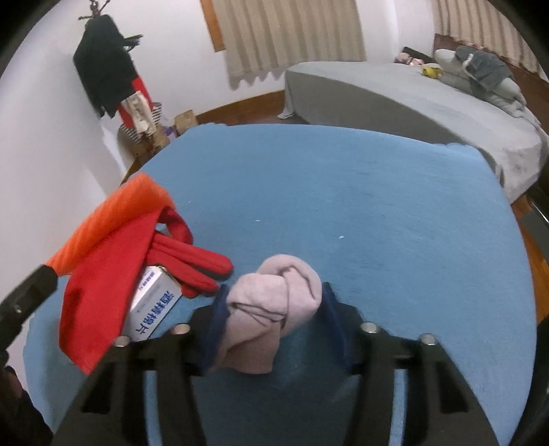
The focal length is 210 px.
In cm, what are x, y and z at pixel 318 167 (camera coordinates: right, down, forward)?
(4.5, -7.0, 21.2)

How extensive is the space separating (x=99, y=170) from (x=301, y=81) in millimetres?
1546

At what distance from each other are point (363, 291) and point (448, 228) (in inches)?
3.90

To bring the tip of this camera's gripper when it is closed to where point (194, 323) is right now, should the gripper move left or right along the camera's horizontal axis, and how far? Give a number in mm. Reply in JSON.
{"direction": "left", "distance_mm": 36}

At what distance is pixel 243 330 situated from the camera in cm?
9.4

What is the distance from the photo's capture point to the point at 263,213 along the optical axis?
7.18 inches

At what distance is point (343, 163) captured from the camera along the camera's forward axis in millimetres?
209

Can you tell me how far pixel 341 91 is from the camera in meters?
0.855

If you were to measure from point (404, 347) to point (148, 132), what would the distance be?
67.09 inches

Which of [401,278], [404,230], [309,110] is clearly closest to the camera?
[401,278]

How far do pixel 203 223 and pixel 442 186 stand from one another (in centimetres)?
24.4

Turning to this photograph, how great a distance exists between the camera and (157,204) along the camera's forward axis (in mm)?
136

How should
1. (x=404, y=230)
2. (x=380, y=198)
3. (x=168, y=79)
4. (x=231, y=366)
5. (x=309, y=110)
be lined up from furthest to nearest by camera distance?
(x=168, y=79)
(x=309, y=110)
(x=380, y=198)
(x=404, y=230)
(x=231, y=366)

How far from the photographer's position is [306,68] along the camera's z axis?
1183mm

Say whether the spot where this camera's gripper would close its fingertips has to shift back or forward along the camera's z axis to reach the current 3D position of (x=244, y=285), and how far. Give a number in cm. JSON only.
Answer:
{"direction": "back", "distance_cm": 2.7}

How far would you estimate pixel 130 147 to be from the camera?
4.573ft

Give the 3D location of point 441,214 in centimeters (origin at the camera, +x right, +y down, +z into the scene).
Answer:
(14.6, -1.7, 14.3)

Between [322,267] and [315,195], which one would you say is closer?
[322,267]

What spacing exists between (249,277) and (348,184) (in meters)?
0.134

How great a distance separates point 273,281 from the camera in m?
0.101

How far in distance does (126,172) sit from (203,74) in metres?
1.252

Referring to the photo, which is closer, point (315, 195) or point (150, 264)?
point (150, 264)

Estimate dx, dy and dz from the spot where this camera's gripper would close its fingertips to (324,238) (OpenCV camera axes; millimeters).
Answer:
(35, -33, 24)

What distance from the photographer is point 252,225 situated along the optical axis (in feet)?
0.579

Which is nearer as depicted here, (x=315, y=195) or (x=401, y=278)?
(x=401, y=278)

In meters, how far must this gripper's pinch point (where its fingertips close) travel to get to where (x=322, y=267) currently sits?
0.035

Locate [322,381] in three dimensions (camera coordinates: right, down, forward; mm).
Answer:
(26, 81, 92)
